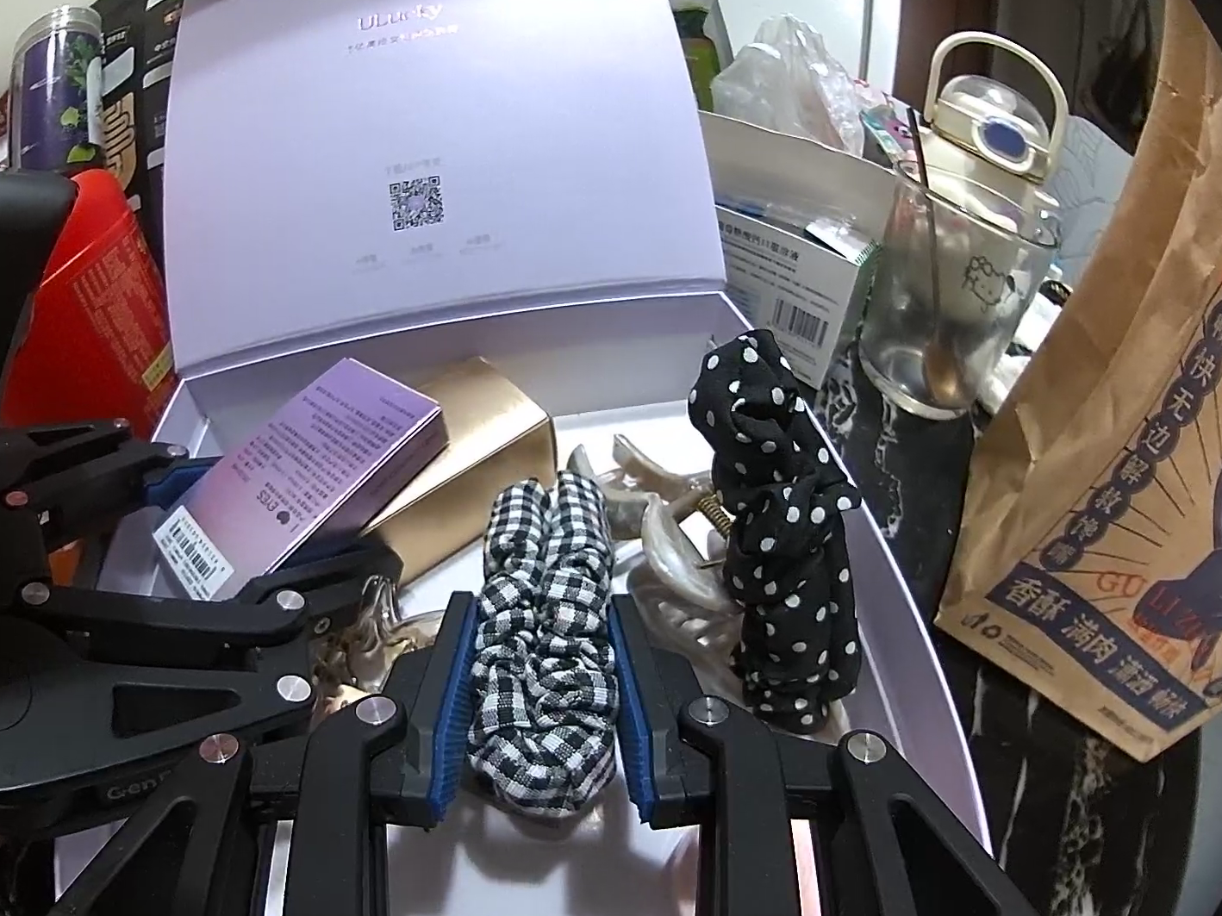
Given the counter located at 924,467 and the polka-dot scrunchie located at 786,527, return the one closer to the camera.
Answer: The polka-dot scrunchie sits closer.
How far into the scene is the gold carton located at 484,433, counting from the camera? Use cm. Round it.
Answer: Somewhere near 17 centimeters.
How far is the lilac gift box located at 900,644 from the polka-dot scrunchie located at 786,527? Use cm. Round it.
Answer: I get 5 centimeters.
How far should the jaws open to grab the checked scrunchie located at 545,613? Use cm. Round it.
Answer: My estimate is 3 centimeters.
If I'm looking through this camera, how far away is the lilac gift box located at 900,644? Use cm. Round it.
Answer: It's roughly 10 centimeters from the lens.
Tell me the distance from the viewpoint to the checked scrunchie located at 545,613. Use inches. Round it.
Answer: The checked scrunchie located at 545,613 sits about 4 inches away.
